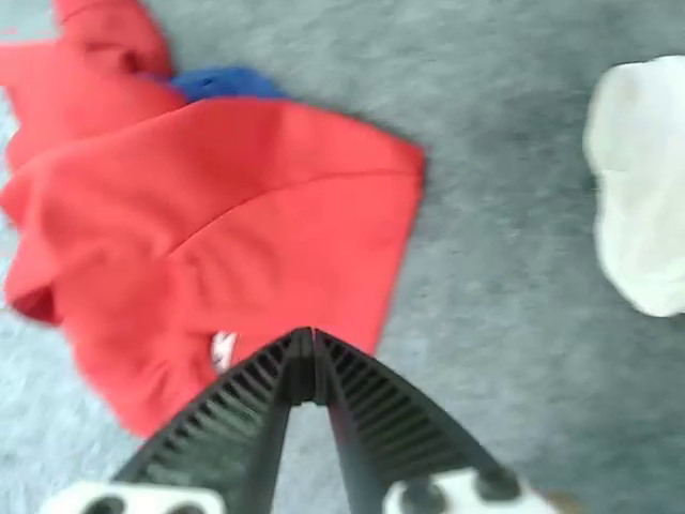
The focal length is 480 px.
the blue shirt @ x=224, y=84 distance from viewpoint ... 25.7 cm
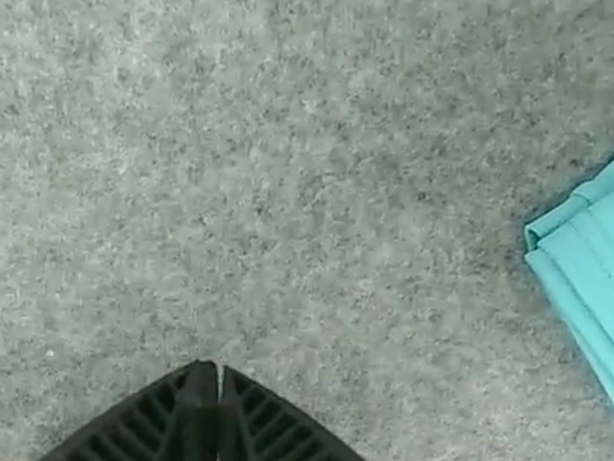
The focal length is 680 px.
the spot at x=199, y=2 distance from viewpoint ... 21.6 cm
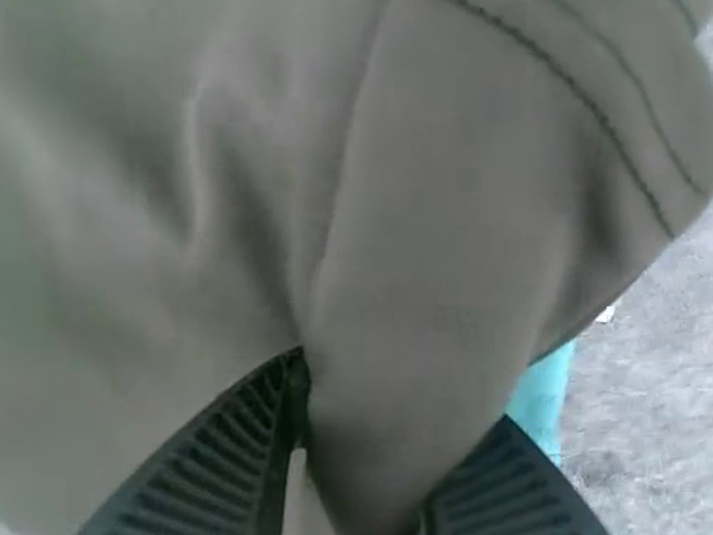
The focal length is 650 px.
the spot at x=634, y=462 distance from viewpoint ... 20.0 cm
